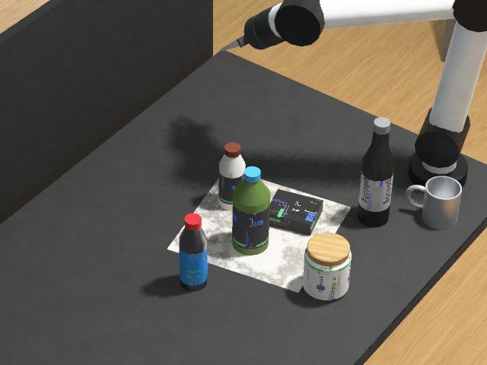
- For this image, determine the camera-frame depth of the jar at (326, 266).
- approx. 8.9 feet
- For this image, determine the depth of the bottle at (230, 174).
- approx. 9.5 feet
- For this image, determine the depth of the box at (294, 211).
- approx. 9.6 feet
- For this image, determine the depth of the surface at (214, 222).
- approx. 9.6 feet
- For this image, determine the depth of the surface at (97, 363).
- approx. 8.7 feet
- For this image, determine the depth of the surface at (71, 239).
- approx. 9.5 feet
